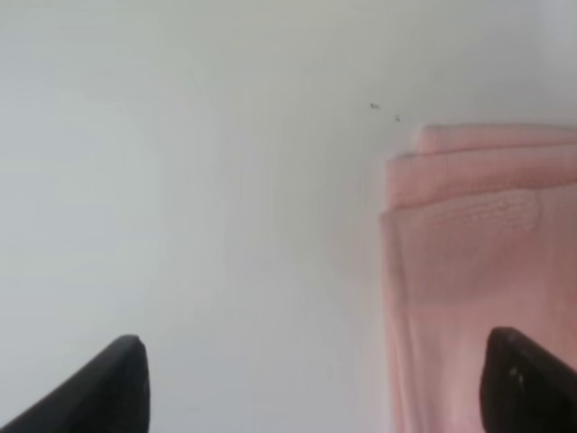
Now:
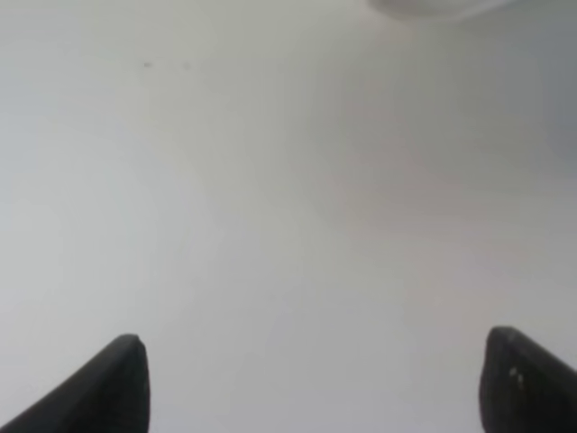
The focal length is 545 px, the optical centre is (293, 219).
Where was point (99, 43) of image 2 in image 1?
[346, 69]
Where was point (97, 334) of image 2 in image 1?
[234, 337]
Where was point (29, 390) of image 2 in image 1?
hidden
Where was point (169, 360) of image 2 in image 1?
[296, 381]
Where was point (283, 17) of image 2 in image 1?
[524, 91]
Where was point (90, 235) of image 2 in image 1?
[265, 241]
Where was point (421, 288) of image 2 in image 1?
hidden
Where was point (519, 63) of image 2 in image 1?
out of view
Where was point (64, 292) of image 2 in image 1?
[218, 289]
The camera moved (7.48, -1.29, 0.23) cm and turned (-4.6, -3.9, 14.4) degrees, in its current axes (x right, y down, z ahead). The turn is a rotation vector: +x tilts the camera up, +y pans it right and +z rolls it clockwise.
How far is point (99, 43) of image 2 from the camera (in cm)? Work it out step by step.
Same point in image 1: (346, 69)
Lens distortion: small
Corrected for the turn = (346, 69) rotated by (4.6, 3.9, -14.4) degrees = (339, 6)
Disparity in x = 339 − 99 = 240 px
Pixels from centre = 339 − 293 = 46 px
Depth = (focal length × move right − pixels from centre × move ahead) ÷ disparity = (545 × 7.48 − 46 × 0.23) ÷ 240 = (4076.6 − 10.58) ÷ 240 = 4066.02 ÷ 240 = 16.9 cm
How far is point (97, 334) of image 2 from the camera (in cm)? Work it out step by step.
Same point in image 1: (234, 337)
Lens distortion: small
Corrected for the turn = (234, 337) rotated by (4.6, 3.9, -14.4) degrees = (297, 298)
Disparity in x = 297 − 97 = 200 px
Pixels from centre = 297 − 293 = 4 px
Depth = (focal length × move right − pixels from centre × move ahead) ÷ disparity = (545 × 7.48 − 4 × 0.23) ÷ 200 = (4076.6 − 0.92) ÷ 200 = 4075.68 ÷ 200 = 20.4 cm
